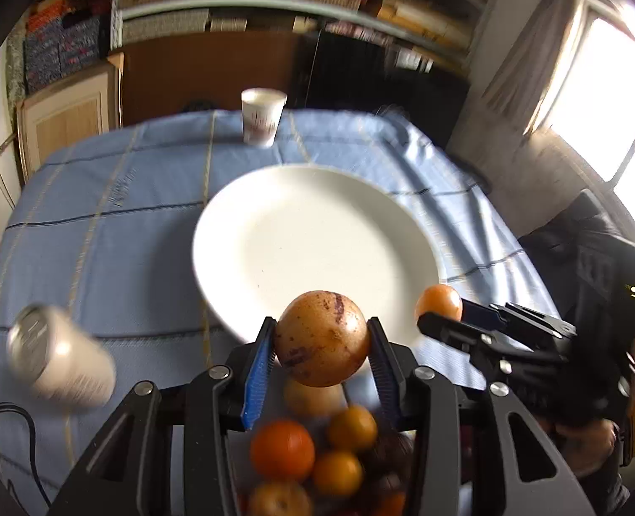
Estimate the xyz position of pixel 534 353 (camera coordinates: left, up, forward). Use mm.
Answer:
(-130, -57, 107)

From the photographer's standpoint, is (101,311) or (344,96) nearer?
(101,311)

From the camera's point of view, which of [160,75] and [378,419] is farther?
[160,75]

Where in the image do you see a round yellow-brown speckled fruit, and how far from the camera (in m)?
(322, 341), 0.095 m

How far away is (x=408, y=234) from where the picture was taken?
1.014 ft

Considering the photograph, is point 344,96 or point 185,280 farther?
point 344,96

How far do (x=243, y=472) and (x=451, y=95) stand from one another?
1727mm

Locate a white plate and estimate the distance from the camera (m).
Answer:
[316, 236], 0.298 m

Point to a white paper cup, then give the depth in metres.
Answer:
(262,116), 0.351 metres

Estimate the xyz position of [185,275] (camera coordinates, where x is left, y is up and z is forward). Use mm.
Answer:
(131, -17, 234)

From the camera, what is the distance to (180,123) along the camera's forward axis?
0.401 metres

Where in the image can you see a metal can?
[60, 362]

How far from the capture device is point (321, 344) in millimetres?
95

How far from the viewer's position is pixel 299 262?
27.0 cm

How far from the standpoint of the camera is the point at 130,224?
0.828 ft

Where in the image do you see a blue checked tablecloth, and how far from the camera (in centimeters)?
(127, 219), 25.5 centimeters

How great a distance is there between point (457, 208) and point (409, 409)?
445 mm

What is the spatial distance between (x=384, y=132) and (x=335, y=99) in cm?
69.9

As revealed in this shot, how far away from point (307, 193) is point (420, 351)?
23.3cm

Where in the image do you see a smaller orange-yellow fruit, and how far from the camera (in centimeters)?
(439, 301), 16.8 centimeters

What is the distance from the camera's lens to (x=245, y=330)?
7.22 inches

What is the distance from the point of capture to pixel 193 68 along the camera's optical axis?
788mm

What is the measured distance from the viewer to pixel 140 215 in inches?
10.37
